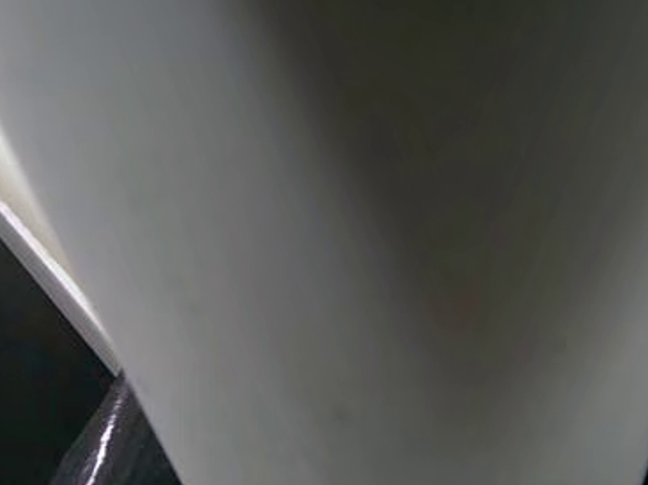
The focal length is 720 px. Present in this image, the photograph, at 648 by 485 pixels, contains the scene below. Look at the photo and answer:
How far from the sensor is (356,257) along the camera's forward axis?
5.3cm

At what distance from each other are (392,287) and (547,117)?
1.7cm

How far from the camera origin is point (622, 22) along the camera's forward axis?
0.05m

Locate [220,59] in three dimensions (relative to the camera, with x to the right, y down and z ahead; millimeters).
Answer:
(-7, -12, 47)

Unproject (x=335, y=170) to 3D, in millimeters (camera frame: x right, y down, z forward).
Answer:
(1, -5, 49)

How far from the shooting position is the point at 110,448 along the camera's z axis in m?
0.06

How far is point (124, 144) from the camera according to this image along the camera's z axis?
0.05 metres

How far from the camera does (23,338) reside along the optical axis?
0.665 feet

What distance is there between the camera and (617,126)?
4.9cm

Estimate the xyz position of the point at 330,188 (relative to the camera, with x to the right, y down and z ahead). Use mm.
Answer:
(0, -4, 50)

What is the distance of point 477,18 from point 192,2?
18mm

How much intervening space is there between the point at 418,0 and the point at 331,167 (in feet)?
0.04

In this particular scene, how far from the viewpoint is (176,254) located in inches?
2.20

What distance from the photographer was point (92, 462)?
6.3 centimetres

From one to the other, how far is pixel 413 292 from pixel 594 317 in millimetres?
16

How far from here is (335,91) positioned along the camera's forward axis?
46mm

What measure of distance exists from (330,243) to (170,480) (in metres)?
0.03
